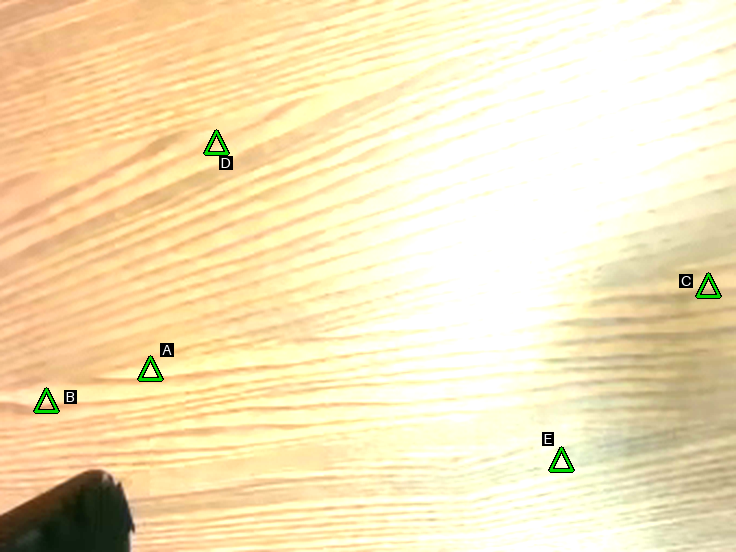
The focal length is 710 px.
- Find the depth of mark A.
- 40.5 centimeters
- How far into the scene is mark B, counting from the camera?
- 43.1 centimeters
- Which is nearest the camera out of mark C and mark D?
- mark C
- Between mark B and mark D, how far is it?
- 18.3 centimeters
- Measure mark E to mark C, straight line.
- 10.8 centimeters
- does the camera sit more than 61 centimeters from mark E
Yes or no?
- no
